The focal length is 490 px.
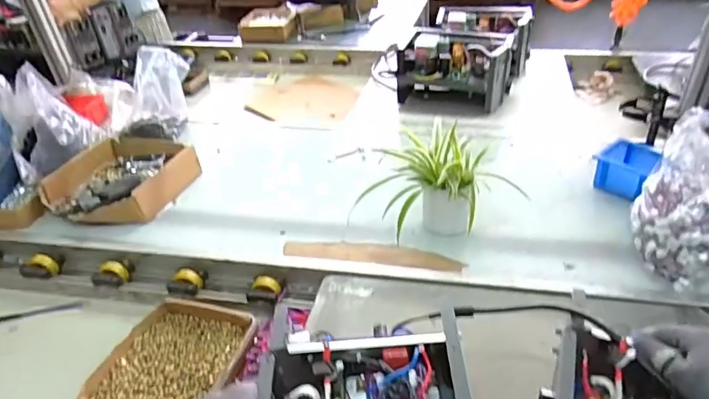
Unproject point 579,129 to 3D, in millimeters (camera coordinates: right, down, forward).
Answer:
(572, -174, 1221)

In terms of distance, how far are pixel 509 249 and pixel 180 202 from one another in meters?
0.666

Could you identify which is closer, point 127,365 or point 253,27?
point 127,365

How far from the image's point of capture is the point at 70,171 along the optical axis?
44.74 inches

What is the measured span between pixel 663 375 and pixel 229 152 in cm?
101.1

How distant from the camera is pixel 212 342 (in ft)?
2.600

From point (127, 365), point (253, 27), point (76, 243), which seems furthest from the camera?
point (253, 27)

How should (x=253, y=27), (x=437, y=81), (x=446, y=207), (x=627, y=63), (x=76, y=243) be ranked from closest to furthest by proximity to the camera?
1. (x=446, y=207)
2. (x=76, y=243)
3. (x=437, y=81)
4. (x=627, y=63)
5. (x=253, y=27)

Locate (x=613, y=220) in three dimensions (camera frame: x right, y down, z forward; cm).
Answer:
(46.2, 3.9, 84.4)

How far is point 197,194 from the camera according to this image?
3.523 feet

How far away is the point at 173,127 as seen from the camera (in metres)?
1.300

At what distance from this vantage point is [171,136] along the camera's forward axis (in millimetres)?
1279

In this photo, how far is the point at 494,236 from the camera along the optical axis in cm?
84.0

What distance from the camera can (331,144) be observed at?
3.889ft

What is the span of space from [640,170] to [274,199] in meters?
0.729

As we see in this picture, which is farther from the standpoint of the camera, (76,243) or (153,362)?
(76,243)

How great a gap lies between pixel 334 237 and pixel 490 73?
0.638m

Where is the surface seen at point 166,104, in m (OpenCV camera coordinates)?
(-0.480, -0.240, 1.336)

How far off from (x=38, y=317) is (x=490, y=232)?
0.823m

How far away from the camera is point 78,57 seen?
5.517 feet

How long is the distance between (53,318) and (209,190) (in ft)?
1.210

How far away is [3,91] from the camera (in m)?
1.306
